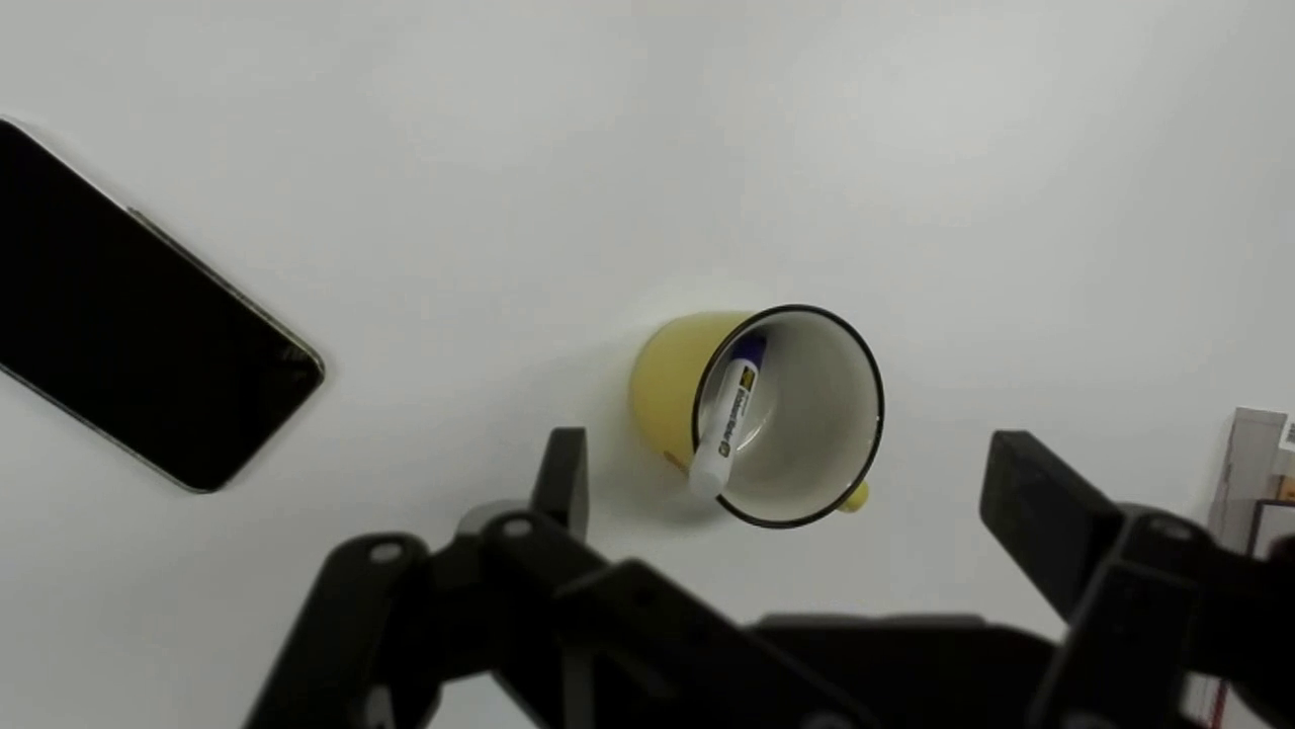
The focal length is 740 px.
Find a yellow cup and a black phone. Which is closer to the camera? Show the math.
Yellow cup: at (673, 380), depth ~ 32.2 cm
Black phone: at (132, 314), depth ~ 28.4 cm
Compare the depths: 28.4 < 32.2
Closer: black phone
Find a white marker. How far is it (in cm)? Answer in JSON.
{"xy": [728, 420], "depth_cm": 29.8}
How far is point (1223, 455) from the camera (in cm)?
57.4
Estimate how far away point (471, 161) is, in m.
0.334
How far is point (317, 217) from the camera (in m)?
0.312
